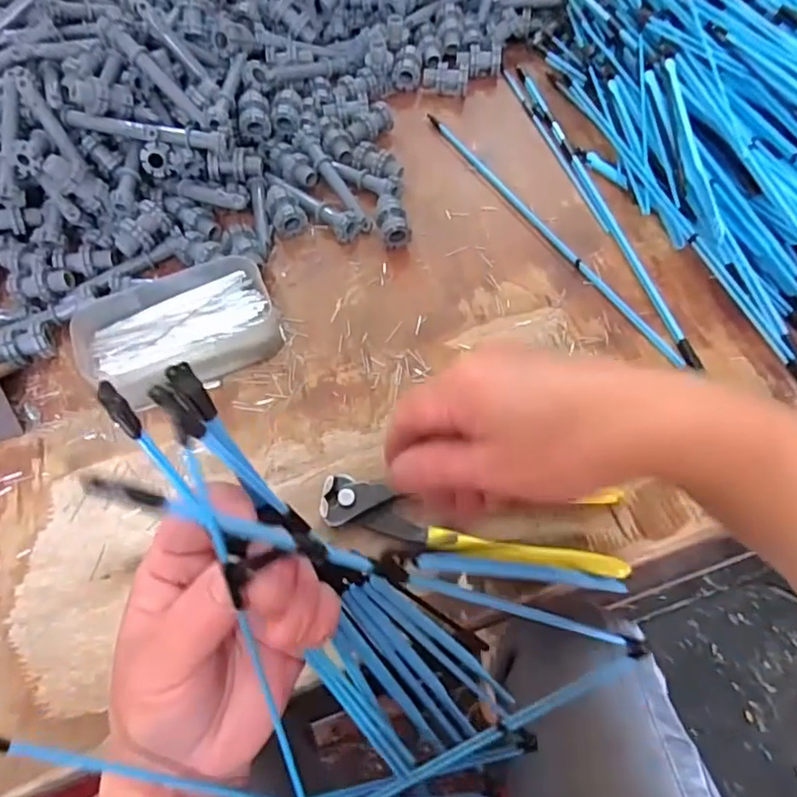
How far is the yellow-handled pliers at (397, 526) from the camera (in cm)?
32.7
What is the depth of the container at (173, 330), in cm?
37.7
